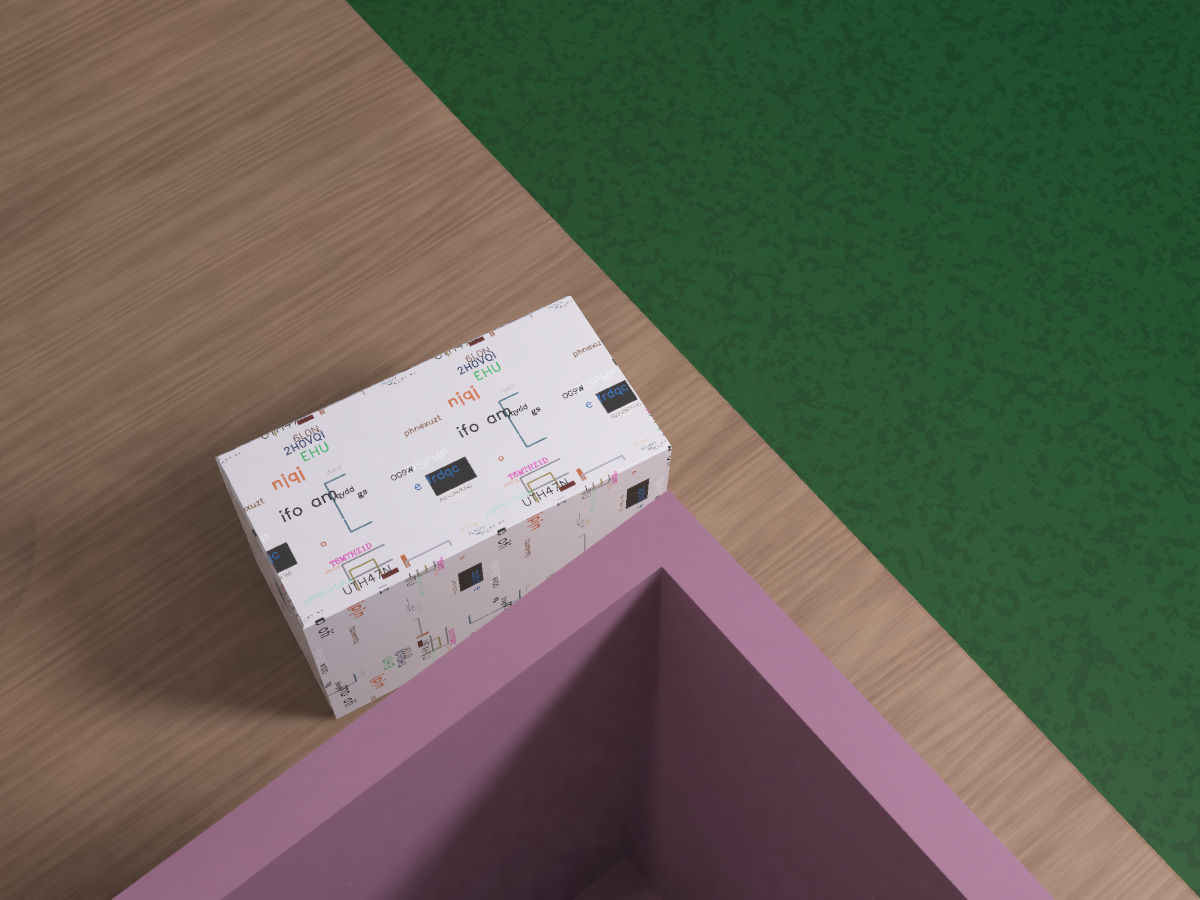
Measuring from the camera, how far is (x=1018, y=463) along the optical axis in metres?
1.352

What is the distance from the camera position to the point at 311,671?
0.532 metres

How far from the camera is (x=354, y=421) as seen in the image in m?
0.488

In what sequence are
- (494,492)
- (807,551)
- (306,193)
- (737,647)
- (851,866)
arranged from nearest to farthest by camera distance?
(737,647) → (851,866) → (494,492) → (807,551) → (306,193)

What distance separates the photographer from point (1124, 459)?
1355 mm

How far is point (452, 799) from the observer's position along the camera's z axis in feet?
1.080

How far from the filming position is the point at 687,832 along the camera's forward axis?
418 millimetres

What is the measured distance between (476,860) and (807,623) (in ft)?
0.643

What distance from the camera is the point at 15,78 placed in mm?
653

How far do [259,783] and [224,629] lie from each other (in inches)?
2.20

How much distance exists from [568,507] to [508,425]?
31mm

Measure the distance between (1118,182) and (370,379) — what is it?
1100mm

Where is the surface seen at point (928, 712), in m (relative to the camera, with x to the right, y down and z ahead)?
(0.109, 0.087, 0.529)

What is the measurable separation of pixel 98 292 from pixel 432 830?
0.339m

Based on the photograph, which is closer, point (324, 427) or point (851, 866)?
point (851, 866)

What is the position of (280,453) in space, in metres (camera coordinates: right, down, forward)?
(-0.097, 0.001, 0.482)

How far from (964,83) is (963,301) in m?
0.257

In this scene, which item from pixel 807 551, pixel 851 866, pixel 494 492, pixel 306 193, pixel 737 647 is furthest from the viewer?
pixel 306 193

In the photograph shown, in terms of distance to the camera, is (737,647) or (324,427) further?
(324,427)

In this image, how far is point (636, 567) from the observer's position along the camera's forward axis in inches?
12.23

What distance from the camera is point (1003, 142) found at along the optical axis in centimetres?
152.0

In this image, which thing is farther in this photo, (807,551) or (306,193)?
(306,193)

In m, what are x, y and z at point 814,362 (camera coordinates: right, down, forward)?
(0.188, -0.077, 1.396)
